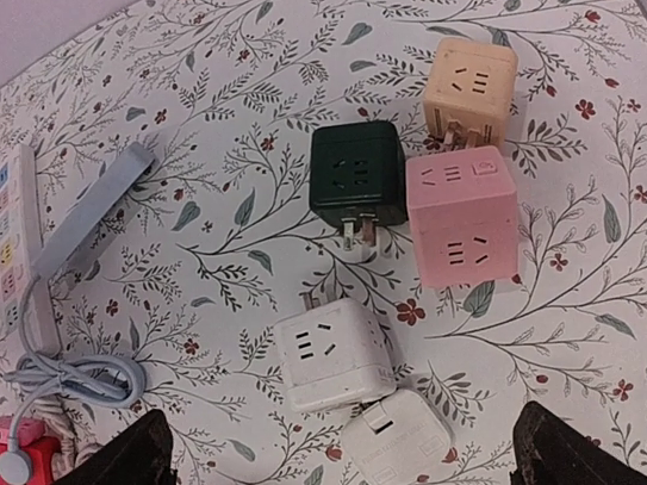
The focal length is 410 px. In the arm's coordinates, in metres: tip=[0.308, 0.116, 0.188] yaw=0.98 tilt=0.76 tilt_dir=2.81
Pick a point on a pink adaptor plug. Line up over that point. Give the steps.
Pink adaptor plug: pixel (461, 191)
Spot straight below the gripper: (404, 377)
Error right in the picture ≈ 0.042 m
Error up in the picture ≈ 0.098 m
Picture right, in the arm's axes = (cos(yaw), sin(yaw)) = (cos(0.98), sin(0.98)) = (0.557, 0.830)
Picture up, in the arm's axes = (-sin(yaw), cos(yaw)) = (-0.830, 0.557)
Move = error right × picture right + error up × picture up = 0.042 × (0.557, 0.830) + 0.098 × (-0.830, 0.557) = (-0.058, 0.089) m
Target = tip + move = (0.308, 0.116) + (-0.058, 0.089) = (0.250, 0.205) m
Length of the move = √((-0.058)² + 0.089²) = 0.106 m
Already lined up (within 0.02 m)? 0.106 ≥ 0.02, so no
